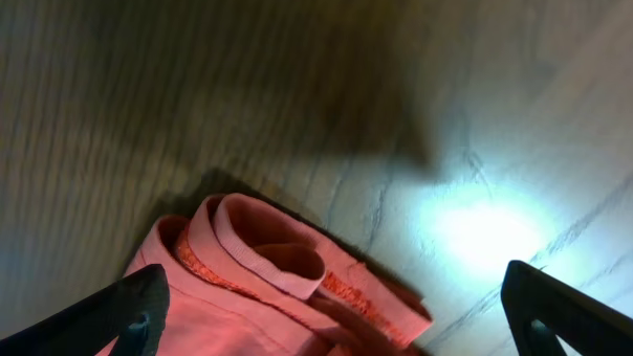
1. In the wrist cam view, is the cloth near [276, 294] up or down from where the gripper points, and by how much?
2.7 cm down
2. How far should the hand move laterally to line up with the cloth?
2.1 cm left
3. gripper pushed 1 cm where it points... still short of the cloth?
Yes
